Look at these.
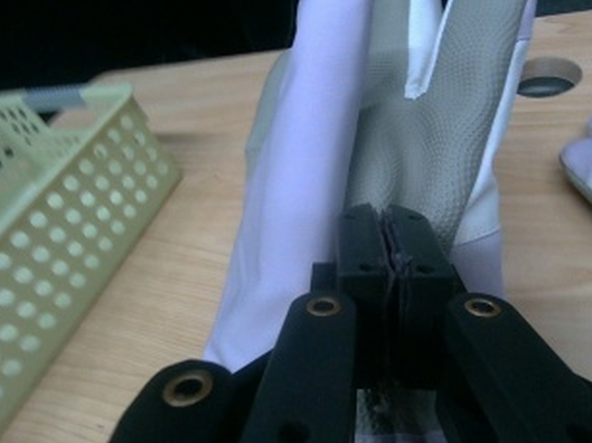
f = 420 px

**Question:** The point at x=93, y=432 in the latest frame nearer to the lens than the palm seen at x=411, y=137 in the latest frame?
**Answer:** no

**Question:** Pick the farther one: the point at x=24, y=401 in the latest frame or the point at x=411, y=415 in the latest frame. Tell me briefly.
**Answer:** The point at x=24, y=401 in the latest frame.

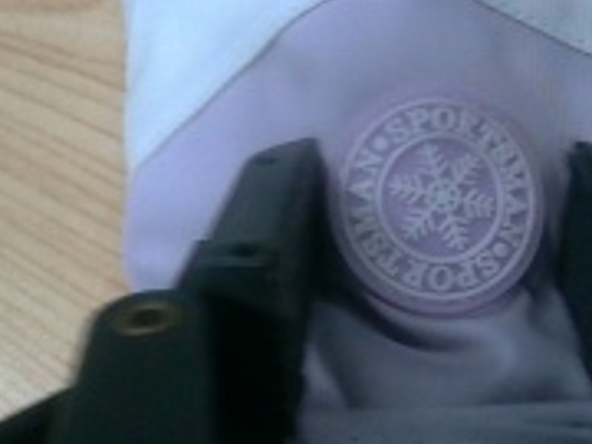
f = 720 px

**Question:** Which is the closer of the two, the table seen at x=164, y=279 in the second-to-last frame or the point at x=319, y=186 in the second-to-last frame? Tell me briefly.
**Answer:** Should be the point at x=319, y=186 in the second-to-last frame.

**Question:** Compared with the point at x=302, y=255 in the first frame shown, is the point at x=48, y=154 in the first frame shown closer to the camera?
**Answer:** no

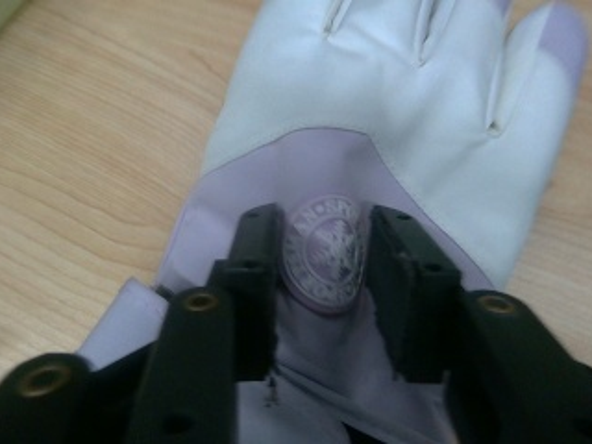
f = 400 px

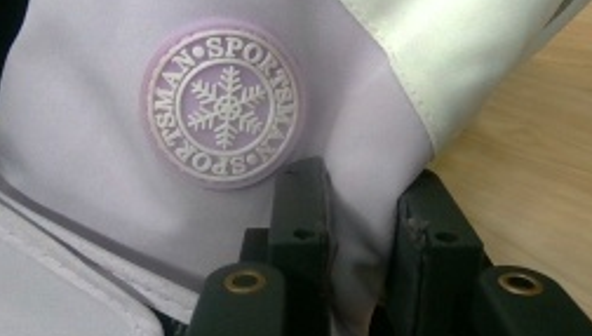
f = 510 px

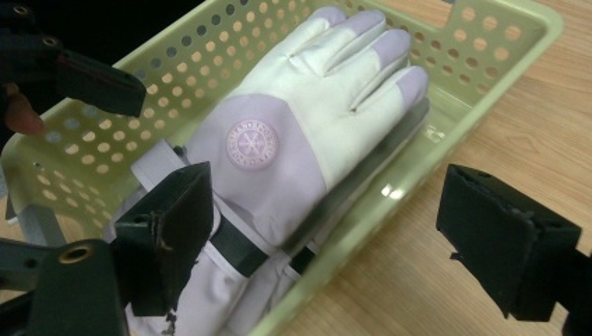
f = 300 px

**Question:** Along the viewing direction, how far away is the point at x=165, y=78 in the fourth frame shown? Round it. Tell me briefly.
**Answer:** Depth: 4 inches.

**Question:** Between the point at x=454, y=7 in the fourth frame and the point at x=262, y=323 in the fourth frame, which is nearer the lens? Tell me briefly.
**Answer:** Looks like the point at x=262, y=323 in the fourth frame.

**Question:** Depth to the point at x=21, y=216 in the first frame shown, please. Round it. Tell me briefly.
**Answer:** Roughly 10 inches.

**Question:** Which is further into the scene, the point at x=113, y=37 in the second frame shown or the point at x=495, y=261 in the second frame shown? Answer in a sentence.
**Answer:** It would be the point at x=113, y=37 in the second frame shown.

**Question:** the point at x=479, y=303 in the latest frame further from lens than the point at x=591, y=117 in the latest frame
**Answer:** no

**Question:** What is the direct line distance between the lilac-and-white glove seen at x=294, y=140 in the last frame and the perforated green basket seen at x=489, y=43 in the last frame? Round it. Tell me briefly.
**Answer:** roughly 6 inches

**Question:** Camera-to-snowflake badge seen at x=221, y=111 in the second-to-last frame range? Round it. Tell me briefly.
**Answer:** Estimated at 4 inches.

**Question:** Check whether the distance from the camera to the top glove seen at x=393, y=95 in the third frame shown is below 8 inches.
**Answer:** yes

